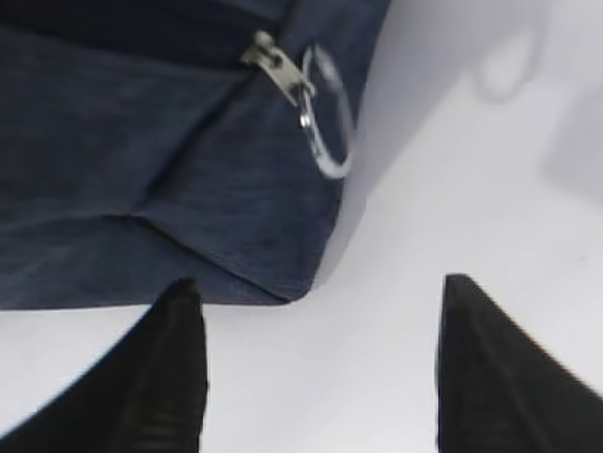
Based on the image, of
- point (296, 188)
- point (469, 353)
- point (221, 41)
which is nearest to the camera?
point (469, 353)

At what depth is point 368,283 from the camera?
221 millimetres

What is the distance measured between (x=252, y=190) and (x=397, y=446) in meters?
0.087

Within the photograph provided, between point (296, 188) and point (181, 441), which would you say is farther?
point (296, 188)

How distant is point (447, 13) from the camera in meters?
0.222

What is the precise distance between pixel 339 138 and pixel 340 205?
1.09 inches

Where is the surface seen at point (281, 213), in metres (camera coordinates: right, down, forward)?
(-0.005, -0.003, 0.198)

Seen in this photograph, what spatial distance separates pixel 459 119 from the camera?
216 mm

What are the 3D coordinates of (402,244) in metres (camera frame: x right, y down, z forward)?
(0.031, 0.006, 0.219)

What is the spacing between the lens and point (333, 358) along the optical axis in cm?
22.3

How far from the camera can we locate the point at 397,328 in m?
0.216

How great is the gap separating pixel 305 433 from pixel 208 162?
10.0 centimetres

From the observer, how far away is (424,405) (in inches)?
8.25

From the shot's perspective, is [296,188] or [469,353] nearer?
[469,353]

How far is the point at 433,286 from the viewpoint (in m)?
0.213

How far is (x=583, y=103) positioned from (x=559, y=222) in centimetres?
3.5

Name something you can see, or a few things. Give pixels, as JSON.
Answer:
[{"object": "zipper ring", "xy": [327, 130]}]

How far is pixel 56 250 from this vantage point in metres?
0.159
